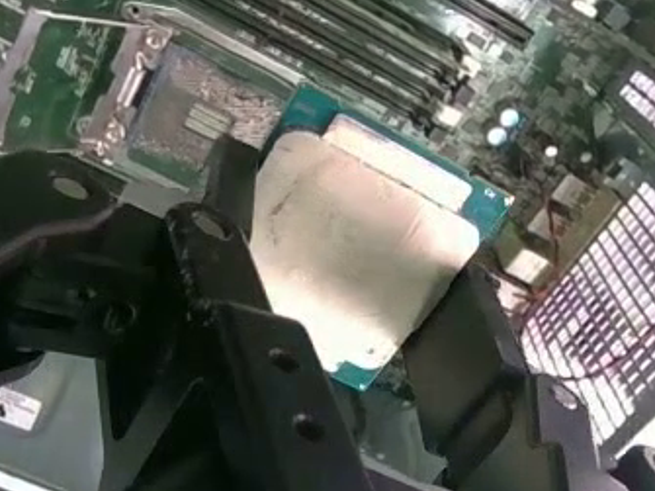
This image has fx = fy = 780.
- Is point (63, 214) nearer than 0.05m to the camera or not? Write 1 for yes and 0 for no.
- 0
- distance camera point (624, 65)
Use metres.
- 0.331m.
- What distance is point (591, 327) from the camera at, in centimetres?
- 30.3cm.
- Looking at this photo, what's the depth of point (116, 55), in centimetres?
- 31.9cm.
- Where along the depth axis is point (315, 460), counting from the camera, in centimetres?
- 7.6cm.
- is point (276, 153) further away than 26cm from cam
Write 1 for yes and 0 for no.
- 0
